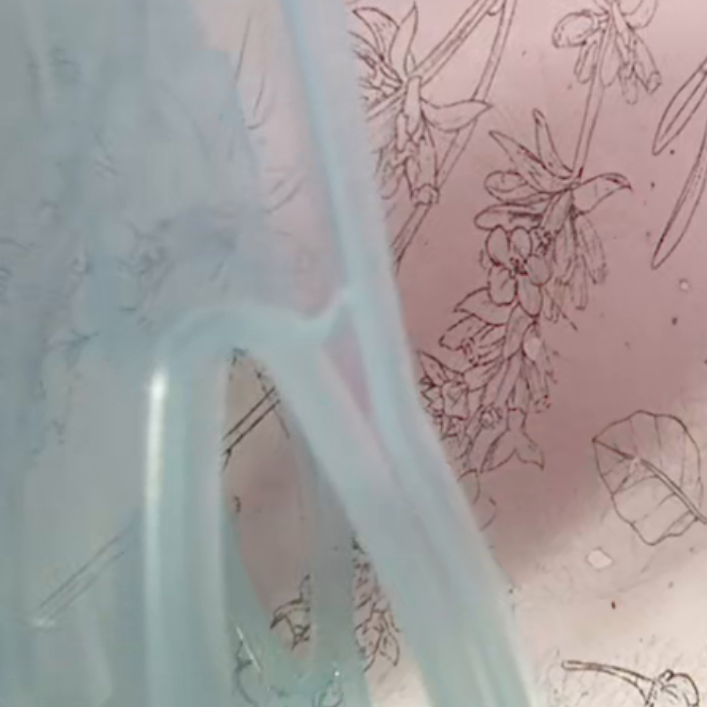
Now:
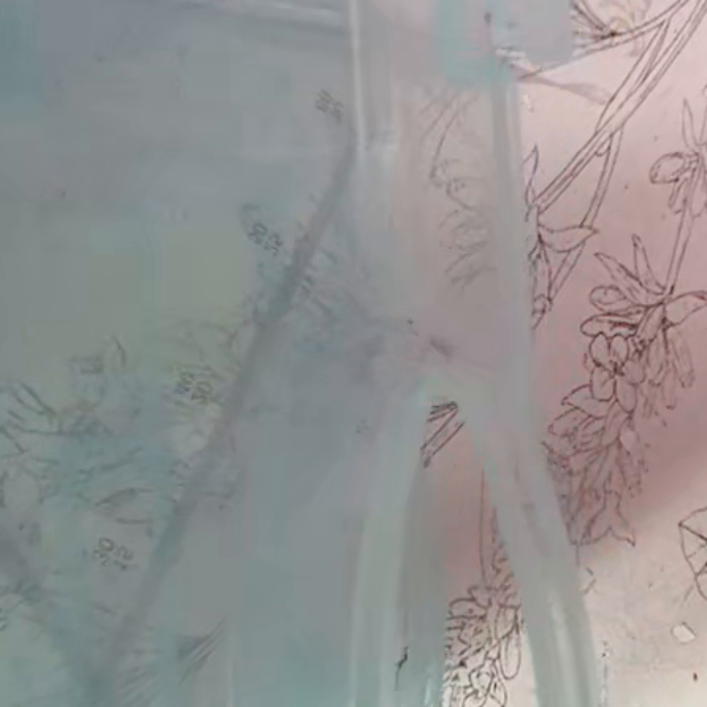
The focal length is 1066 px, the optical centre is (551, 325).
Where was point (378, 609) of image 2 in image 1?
[238, 569]
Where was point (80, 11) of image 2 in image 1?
out of view
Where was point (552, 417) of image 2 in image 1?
[443, 328]
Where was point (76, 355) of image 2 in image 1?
out of view
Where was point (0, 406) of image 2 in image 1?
out of view
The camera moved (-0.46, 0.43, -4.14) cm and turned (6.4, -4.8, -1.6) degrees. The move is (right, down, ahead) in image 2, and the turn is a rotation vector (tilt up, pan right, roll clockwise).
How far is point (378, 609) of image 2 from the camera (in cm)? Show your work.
Same point in image 1: (238, 569)
Lens distortion: small, but non-square pixels can throw off triangulation
Depth ≈ 24.5 cm
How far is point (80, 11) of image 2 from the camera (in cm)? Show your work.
Same point in image 1: out of view, so can't triangulate
Depth ≈ 21.7 cm
